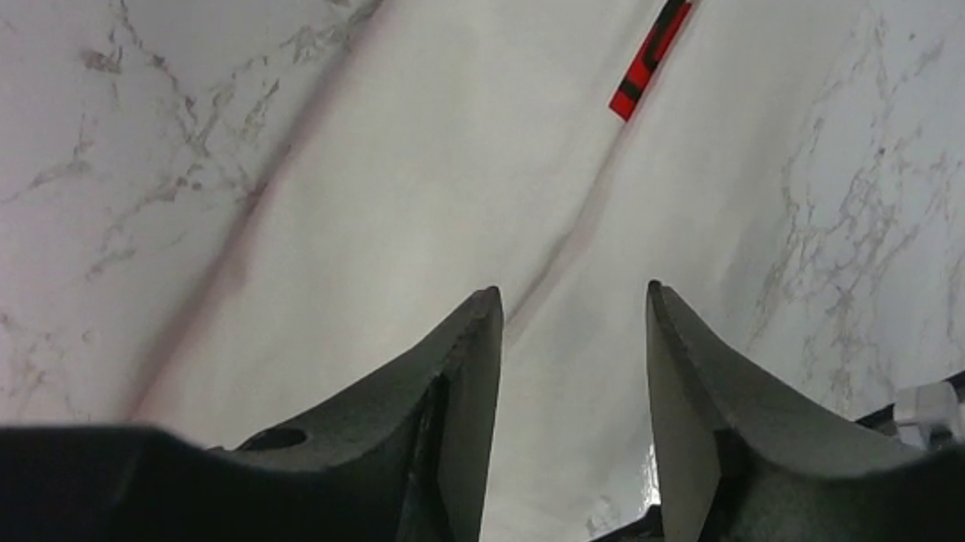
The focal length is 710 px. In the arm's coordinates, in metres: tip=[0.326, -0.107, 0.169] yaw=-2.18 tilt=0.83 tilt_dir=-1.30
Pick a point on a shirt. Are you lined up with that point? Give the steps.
Shirt: at (479, 98)
Going straight down, the gripper lands at: (339, 166)
Gap right in the picture ≈ 0.063 m
Gap up in the picture ≈ 0.022 m
Picture right, in the arm's axes = (cos(yaw), sin(yaw)) = (cos(-2.18), sin(-2.18)) = (-0.572, -0.820)
Picture up, in the arm's axes = (-sin(yaw), cos(yaw)) = (0.820, -0.572)
Move = gap right * picture right + gap up * picture up = 0.063 * (-0.572, -0.820) + 0.022 * (0.820, -0.572) = (-0.018, -0.064) m
Goal = tip + move = (0.326, -0.107) + (-0.018, -0.064) = (0.308, -0.171) m
Length of the move = sqrt((-0.018)^2 + (-0.064)^2) = 0.066 m
Lined up (within 0.02 m)? 0.066 >= 0.02, so no
